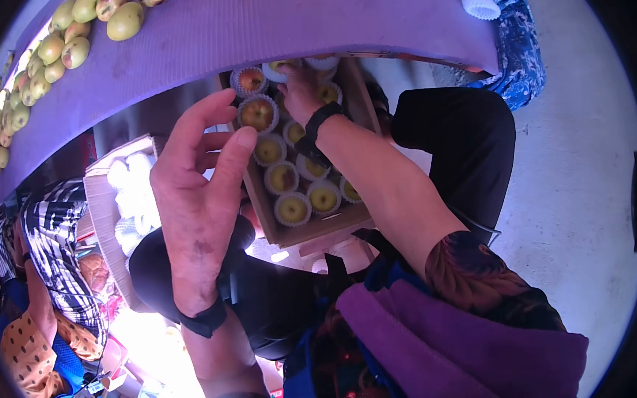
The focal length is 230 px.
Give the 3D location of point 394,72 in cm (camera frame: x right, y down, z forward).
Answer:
(27.3, -44.4, 66.6)

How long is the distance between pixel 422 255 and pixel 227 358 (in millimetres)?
240

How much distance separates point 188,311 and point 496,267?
10.14 inches

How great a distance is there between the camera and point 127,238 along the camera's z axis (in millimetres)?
446

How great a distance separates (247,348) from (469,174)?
0.375 m

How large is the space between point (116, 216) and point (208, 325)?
55.1 centimetres

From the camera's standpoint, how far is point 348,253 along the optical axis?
2.279 feet

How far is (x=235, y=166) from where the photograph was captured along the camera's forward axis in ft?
0.456

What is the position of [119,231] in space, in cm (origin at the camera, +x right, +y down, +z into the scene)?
(-55.3, 9.2, 43.8)

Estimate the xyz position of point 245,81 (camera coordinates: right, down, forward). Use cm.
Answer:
(-14.5, -23.8, 39.1)

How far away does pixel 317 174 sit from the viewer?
525mm

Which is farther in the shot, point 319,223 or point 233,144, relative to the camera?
point 319,223

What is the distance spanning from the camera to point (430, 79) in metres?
0.691

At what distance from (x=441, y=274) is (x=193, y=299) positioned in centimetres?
20.4

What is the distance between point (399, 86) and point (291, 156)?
1.507 feet

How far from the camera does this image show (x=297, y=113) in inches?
13.75

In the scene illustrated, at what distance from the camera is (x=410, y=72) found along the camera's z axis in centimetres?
67.9

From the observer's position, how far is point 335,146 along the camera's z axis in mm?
299

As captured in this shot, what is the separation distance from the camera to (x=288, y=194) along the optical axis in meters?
0.507
